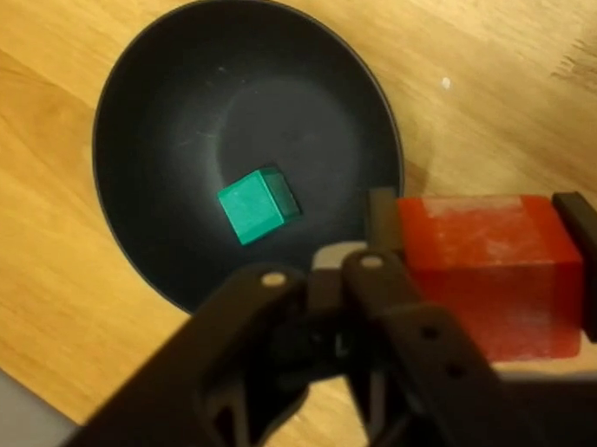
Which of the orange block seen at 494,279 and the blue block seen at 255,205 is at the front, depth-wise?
the orange block

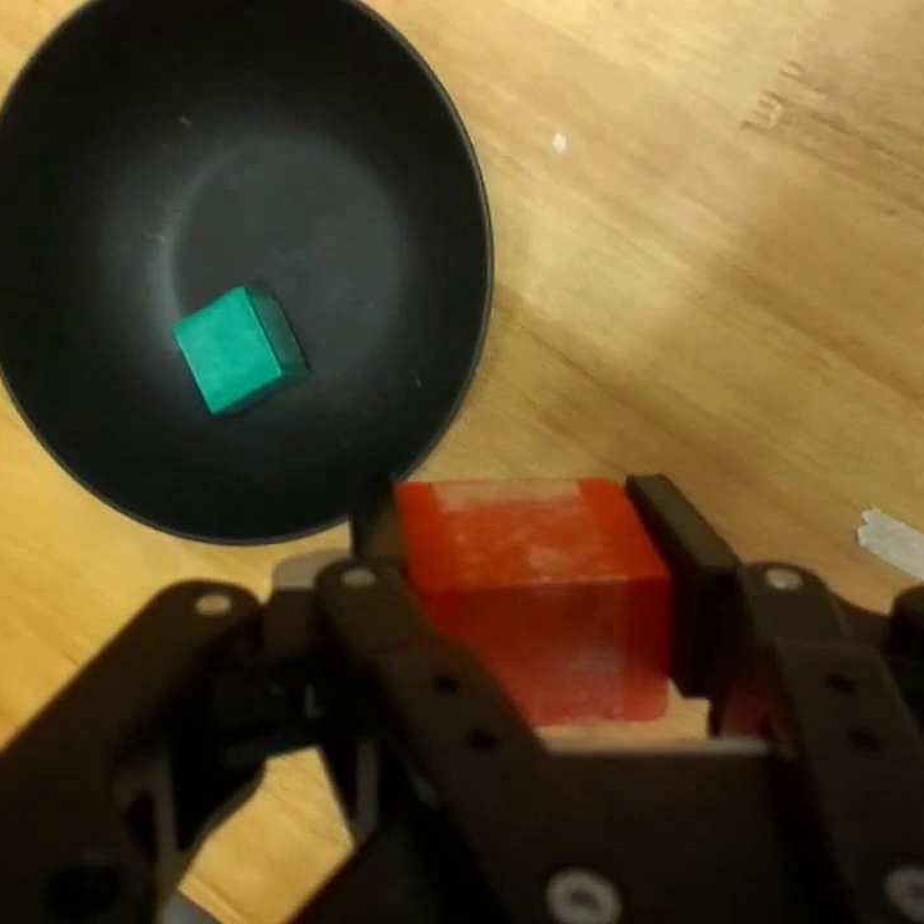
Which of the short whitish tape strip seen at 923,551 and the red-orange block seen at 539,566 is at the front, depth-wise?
the red-orange block

